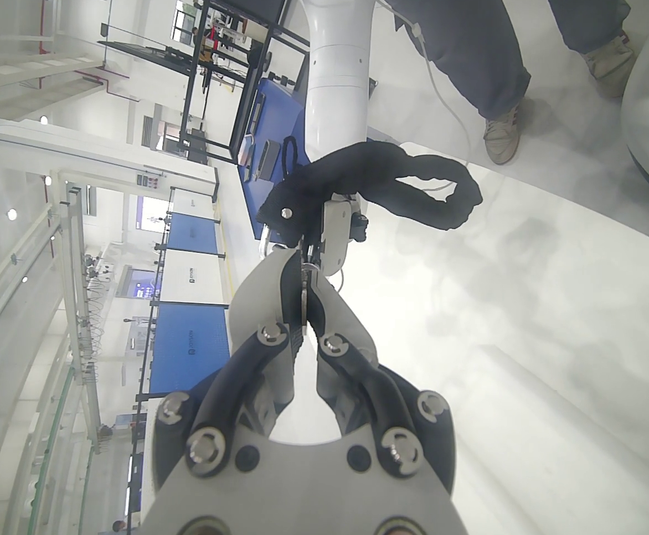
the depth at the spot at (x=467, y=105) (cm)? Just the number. 121.5
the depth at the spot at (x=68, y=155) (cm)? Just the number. 459.5
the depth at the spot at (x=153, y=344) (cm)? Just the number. 326.3
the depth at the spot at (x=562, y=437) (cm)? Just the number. 29.8
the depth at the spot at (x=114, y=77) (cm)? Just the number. 531.1
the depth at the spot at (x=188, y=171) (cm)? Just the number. 596.6
